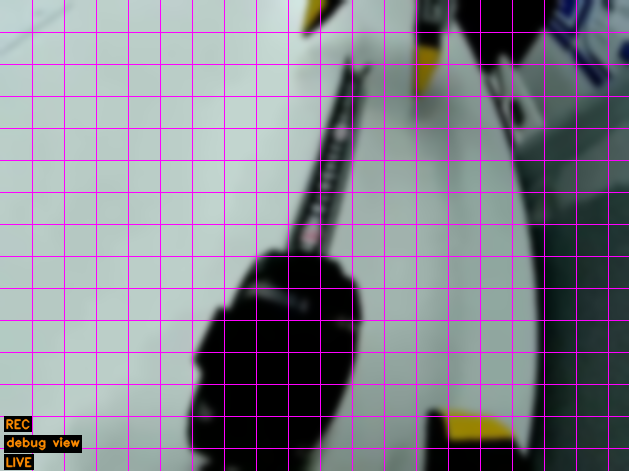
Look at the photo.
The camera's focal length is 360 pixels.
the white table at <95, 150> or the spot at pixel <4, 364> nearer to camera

spot at pixel <4, 364>

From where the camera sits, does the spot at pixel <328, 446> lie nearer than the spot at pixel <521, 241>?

yes

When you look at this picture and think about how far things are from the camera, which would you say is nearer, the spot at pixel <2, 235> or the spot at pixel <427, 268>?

spot at pixel <2, 235>

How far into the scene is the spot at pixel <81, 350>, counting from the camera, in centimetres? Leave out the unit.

15.0

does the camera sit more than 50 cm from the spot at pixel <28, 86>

no

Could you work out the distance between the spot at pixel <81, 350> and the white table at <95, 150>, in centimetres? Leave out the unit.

14.5

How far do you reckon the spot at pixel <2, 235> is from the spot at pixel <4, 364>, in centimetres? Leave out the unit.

8.5

